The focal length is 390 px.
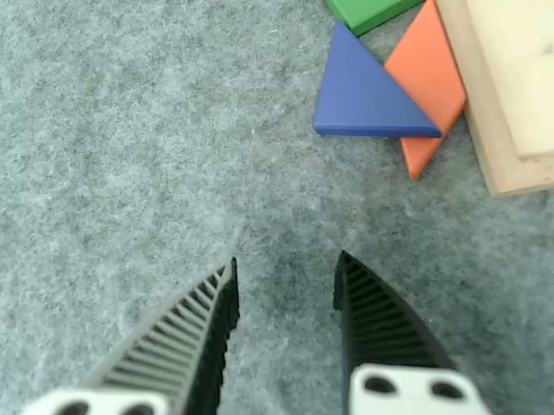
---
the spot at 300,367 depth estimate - 14.5 cm.
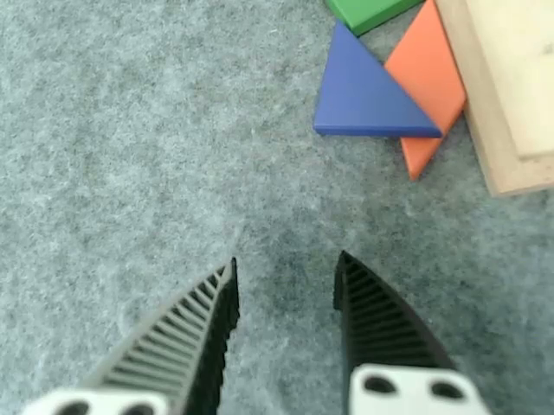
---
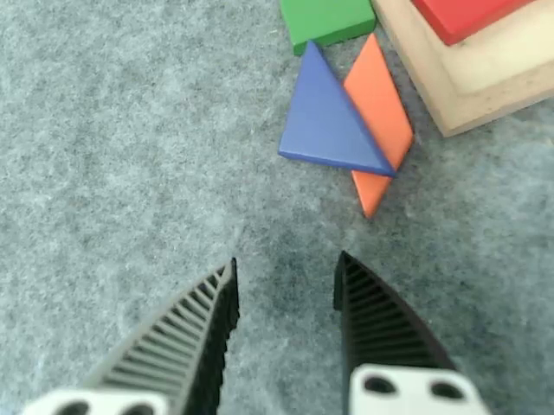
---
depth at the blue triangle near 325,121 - 15.1 cm.
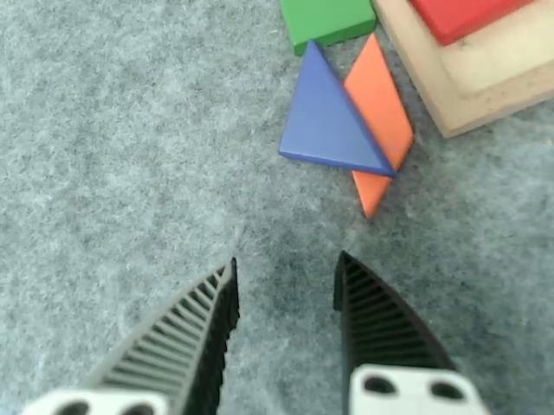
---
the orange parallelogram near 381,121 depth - 14.8 cm.
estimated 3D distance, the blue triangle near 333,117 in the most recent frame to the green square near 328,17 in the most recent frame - 4.6 cm.
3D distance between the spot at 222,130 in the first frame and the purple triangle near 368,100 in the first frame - 6.0 cm.
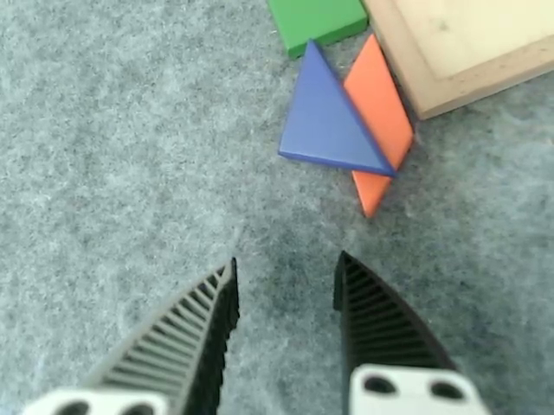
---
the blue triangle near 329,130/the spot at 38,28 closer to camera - The blue triangle near 329,130.
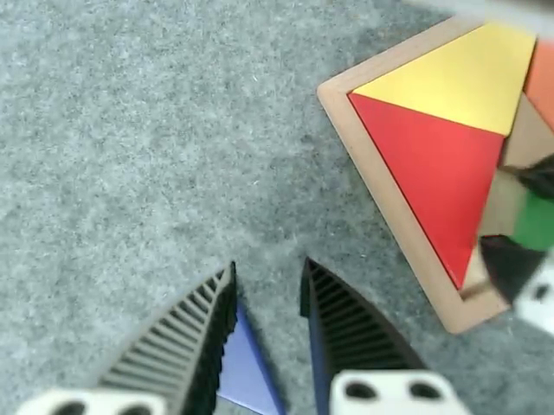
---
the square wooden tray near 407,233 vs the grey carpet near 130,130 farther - The grey carpet.
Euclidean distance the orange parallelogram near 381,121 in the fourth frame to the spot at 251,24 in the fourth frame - 7.3 cm.
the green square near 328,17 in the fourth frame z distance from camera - 16.3 cm.
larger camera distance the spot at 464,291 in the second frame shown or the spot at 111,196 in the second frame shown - The spot at 111,196 in the second frame shown.
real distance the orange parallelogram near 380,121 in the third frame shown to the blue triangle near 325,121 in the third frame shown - 2.1 cm.
